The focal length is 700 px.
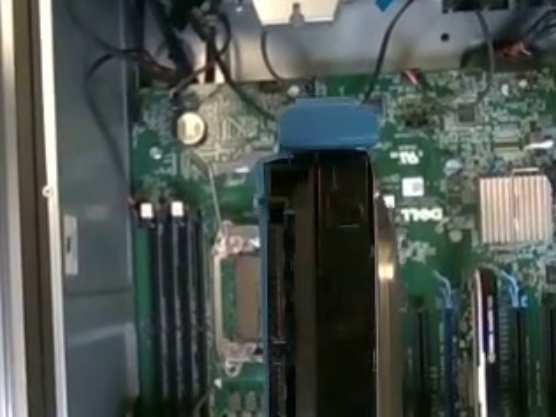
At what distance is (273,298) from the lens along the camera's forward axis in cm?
12.1

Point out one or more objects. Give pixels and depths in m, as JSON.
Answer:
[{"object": "disk", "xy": [329, 352], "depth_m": 0.117}, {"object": "motherboard", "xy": [534, 298], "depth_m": 0.442}]

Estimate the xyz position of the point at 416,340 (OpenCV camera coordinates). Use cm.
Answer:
(9.0, 8.6, 44.6)

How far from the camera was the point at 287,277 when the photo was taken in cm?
12.1

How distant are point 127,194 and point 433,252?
0.203 metres

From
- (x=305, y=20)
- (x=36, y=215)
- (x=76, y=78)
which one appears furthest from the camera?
(x=305, y=20)

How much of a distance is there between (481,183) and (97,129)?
0.781ft

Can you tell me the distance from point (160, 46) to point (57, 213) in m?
0.206

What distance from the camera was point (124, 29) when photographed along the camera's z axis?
1.533 ft

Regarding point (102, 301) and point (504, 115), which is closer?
point (102, 301)

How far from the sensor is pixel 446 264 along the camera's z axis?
1.476 feet

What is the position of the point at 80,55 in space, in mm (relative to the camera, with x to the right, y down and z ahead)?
(-105, -80, 371)

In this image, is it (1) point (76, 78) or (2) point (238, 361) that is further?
(2) point (238, 361)

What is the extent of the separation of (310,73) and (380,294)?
1.227ft

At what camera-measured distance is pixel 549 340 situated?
437mm

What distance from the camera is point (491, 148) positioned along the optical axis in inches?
17.91

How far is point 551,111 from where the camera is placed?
454 millimetres

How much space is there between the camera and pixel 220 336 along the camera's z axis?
45.6cm
